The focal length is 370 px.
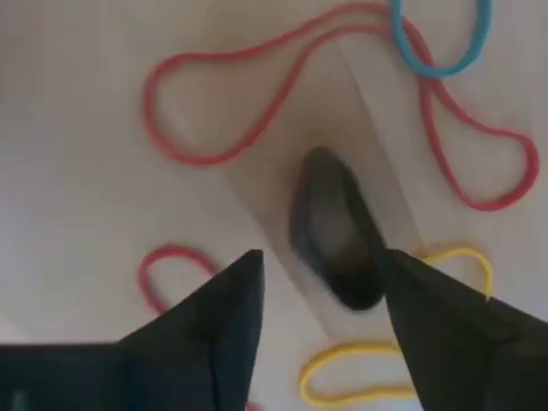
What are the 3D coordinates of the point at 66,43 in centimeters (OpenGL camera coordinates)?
(-5.2, 4.0, -9.3)

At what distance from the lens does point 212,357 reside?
0.07 m

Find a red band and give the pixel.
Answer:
(260, 91)

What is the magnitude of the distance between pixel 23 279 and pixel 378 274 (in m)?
0.11

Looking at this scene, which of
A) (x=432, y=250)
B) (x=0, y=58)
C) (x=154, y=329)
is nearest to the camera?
(x=154, y=329)

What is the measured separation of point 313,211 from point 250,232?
0.072ft

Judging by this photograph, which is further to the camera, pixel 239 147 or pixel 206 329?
pixel 239 147

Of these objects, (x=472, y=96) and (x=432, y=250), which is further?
(x=432, y=250)

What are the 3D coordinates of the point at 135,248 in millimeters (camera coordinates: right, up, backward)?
(-44, -14, -119)

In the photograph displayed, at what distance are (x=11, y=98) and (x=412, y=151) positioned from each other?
0.11m

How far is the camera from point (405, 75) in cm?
10.5

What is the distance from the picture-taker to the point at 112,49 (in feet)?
0.31

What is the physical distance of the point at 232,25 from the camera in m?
0.10

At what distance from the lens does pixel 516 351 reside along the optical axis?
54 millimetres

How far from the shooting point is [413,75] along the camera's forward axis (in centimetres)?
10.5

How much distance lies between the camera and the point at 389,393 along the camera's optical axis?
164mm

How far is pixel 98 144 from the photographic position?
0.10 meters

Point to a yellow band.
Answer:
(373, 377)
